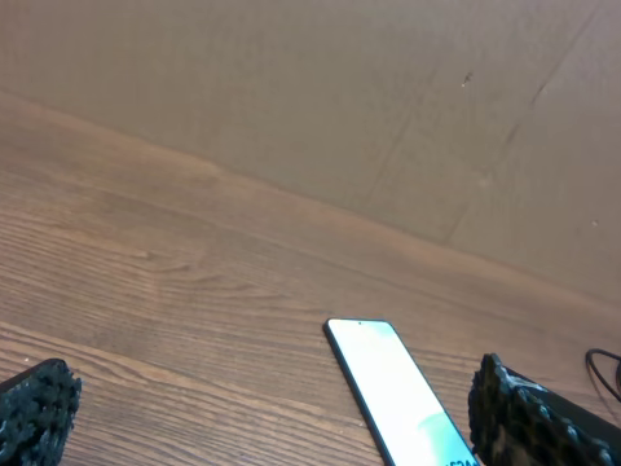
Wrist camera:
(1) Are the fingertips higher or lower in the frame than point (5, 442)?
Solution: higher
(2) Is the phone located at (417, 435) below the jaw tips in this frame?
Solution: yes
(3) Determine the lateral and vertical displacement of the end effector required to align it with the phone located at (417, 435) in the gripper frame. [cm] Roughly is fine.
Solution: 10 centimeters right and 20 centimeters down
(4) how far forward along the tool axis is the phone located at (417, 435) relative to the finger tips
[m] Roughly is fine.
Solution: about 0.14 meters
